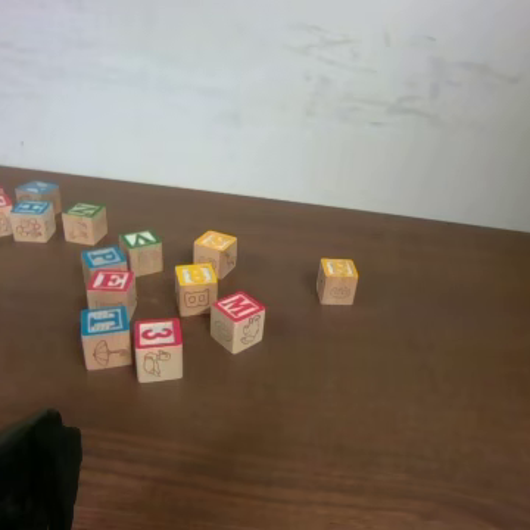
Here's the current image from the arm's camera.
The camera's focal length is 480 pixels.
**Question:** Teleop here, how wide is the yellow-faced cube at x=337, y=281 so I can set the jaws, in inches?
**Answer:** 1.4 inches.

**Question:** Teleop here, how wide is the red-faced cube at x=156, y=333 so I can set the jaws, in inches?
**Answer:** 1.2 inches.

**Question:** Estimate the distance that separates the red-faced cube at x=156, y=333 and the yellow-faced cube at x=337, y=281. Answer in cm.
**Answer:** 16.6 centimeters.

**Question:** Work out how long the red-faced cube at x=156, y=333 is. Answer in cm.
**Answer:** 4.1 centimeters.

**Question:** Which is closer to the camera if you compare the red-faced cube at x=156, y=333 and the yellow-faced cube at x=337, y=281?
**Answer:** The red-faced cube.

